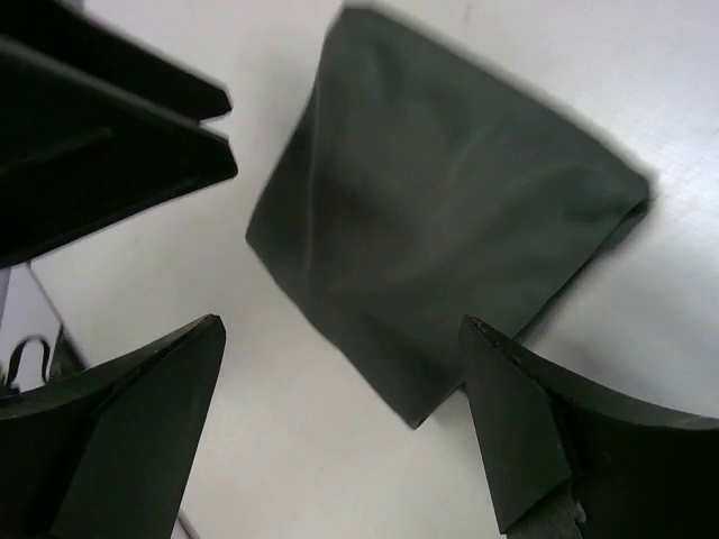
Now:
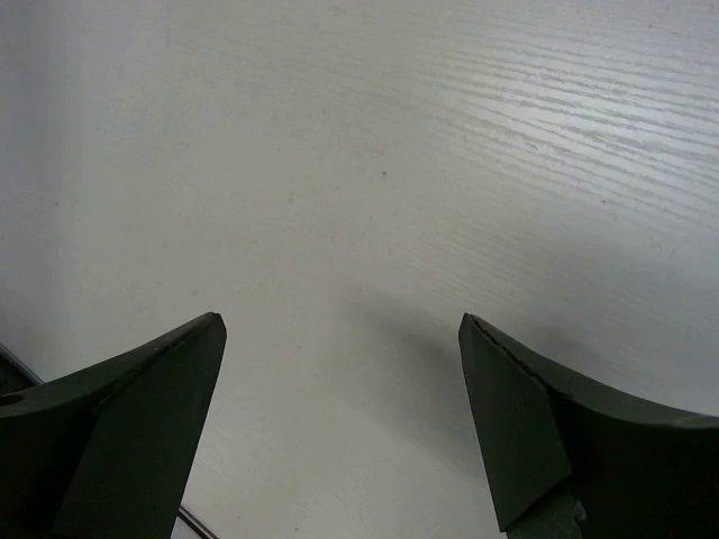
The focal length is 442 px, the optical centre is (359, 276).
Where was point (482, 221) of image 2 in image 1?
hidden
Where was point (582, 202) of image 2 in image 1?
hidden
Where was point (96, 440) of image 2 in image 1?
on the gripper
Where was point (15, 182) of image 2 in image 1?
hidden
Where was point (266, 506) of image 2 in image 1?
out of view
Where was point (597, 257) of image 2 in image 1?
hidden
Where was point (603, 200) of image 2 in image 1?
hidden
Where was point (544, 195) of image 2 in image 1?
hidden
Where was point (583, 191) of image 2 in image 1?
hidden
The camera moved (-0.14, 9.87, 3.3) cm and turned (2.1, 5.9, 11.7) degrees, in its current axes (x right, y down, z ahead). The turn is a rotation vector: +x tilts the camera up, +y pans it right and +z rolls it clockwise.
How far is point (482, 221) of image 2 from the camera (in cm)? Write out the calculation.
Same point in image 1: hidden, so can't triangulate
Estimated depth ≈ 23.7 cm
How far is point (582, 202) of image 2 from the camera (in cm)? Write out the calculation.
Same point in image 1: hidden, so can't triangulate
Estimated depth ≈ 21.3 cm
